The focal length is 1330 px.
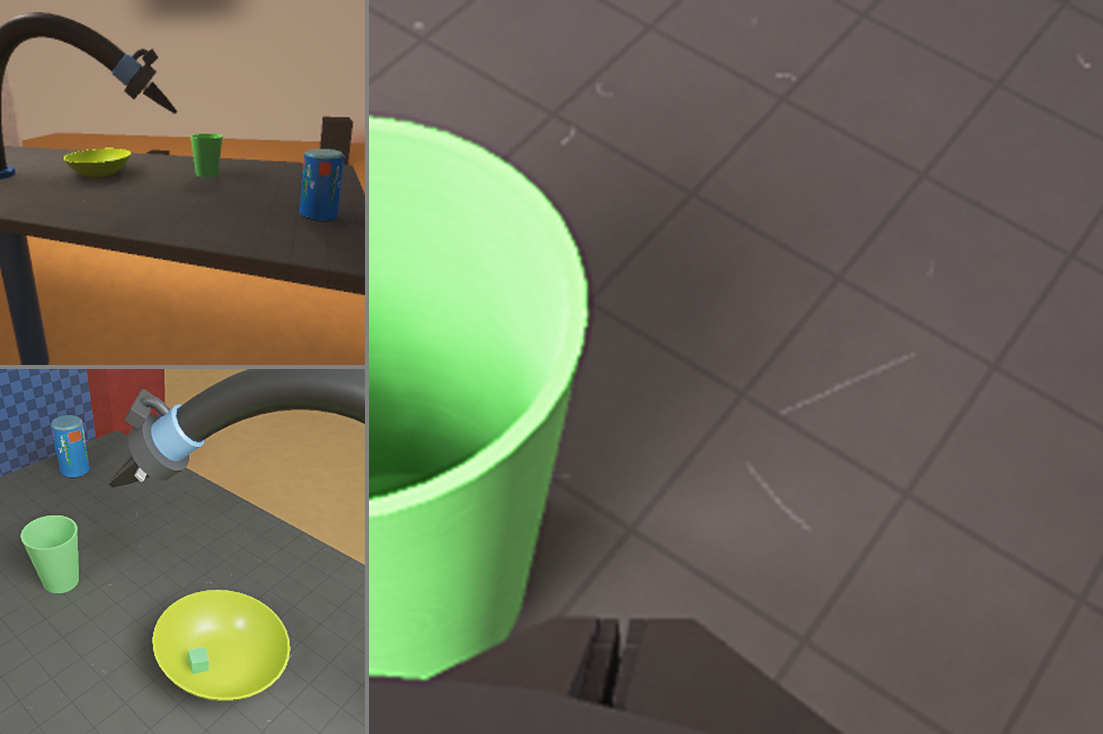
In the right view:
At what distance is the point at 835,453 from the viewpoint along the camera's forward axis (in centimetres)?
34.6

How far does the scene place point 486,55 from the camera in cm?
41.7

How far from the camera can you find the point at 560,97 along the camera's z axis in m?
0.410

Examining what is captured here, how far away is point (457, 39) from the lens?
42.0 cm

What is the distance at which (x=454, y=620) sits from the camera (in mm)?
260
